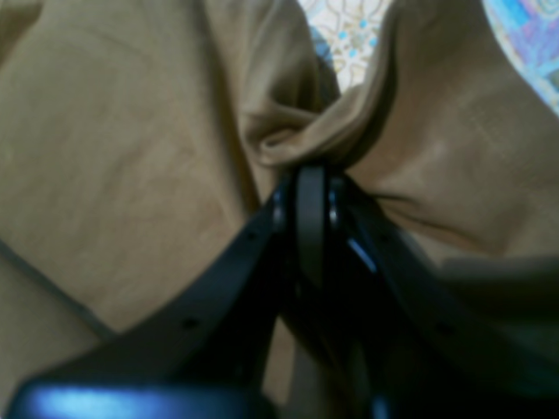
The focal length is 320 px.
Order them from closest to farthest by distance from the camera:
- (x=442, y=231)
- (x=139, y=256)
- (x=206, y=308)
(x=206, y=308) < (x=442, y=231) < (x=139, y=256)

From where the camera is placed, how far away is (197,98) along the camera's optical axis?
13.2 centimetres

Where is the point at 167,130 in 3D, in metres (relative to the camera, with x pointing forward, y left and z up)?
(0.142, 0.047, 0.034)

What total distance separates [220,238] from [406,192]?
0.234 ft

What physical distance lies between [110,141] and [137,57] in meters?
0.04

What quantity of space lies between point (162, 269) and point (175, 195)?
0.03m

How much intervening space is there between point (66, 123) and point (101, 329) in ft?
0.32

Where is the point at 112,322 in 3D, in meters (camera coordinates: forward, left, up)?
(0.142, 0.069, -0.047)

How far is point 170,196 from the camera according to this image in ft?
0.46

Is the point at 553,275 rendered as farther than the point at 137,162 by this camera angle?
No

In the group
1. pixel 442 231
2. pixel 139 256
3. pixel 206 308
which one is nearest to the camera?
pixel 206 308

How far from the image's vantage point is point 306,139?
10.7cm

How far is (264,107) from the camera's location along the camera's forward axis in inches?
4.39

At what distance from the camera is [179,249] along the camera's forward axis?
0.444 feet

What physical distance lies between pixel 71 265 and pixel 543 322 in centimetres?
18.1

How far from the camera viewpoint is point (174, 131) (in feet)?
0.46

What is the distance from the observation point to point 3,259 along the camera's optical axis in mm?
169

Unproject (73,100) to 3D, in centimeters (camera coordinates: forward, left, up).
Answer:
(16.4, 9.8, 5.2)

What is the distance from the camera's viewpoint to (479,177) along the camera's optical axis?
88mm

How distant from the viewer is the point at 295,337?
105 millimetres

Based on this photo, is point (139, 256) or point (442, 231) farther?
point (139, 256)

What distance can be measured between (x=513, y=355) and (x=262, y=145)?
93mm

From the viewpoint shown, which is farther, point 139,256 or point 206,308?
point 139,256
